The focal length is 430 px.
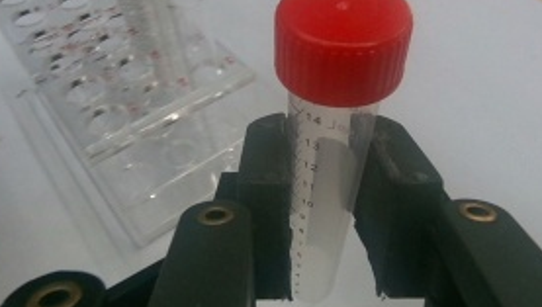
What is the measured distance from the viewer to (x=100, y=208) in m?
0.233

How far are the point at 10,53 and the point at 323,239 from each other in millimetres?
316

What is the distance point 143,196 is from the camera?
21.3 cm

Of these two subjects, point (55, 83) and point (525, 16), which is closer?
point (55, 83)

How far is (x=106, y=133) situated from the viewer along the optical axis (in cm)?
17.1

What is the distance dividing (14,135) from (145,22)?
0.123 metres

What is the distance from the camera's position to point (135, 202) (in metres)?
0.216

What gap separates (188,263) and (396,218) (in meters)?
0.037

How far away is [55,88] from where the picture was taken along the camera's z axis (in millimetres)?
195

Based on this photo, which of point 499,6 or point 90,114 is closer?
point 90,114

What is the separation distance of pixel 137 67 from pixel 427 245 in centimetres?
16.2

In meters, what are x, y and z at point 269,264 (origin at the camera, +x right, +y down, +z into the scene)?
(0.000, 0.021, 0.080)

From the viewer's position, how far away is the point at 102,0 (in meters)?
0.234

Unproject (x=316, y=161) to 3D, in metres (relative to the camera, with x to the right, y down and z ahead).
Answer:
(0.007, 0.001, 0.070)

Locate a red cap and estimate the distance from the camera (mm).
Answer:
(343, 38), 50 mm

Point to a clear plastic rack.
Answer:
[120, 87]

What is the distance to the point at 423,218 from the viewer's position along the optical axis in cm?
7.5

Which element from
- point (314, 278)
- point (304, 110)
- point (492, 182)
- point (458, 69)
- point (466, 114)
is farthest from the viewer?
point (458, 69)

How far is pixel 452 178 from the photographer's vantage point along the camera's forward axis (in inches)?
9.22
